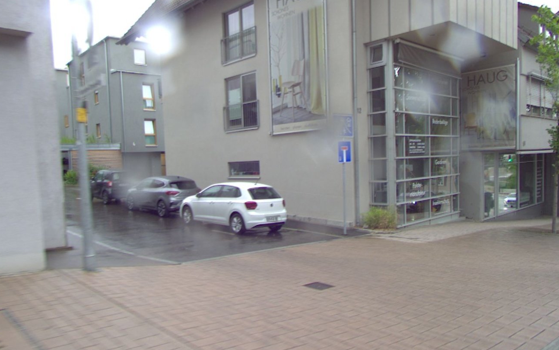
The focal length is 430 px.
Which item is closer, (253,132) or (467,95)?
(253,132)

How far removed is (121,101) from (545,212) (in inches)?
1164

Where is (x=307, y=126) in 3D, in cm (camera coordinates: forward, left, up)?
(1494, -93, 159)

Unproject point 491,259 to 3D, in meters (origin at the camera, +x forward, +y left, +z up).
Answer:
(9.21, -4.37, -1.70)

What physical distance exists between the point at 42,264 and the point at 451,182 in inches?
578

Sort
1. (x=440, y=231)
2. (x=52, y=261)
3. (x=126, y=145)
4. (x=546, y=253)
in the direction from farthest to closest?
1. (x=126, y=145)
2. (x=440, y=231)
3. (x=546, y=253)
4. (x=52, y=261)

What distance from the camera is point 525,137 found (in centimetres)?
1696

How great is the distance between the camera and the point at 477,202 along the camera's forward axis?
18134mm

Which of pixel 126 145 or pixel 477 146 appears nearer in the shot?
pixel 477 146

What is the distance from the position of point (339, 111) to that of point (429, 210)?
5.03m

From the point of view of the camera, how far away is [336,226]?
13631mm

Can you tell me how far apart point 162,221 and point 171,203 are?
0.77m

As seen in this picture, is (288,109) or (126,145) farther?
(126,145)

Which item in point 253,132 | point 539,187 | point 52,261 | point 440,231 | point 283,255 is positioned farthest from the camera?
point 539,187

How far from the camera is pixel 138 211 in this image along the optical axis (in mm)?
17558

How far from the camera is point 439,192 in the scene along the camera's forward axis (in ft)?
58.1

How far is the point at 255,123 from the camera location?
668 inches

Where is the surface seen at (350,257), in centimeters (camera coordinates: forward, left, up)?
(911, -148, -167)

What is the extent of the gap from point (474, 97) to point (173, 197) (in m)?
12.5

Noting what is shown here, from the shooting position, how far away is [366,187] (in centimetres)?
1439

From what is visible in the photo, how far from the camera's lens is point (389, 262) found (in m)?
8.48

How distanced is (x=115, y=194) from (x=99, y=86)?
14508mm

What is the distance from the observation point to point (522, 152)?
21.1m
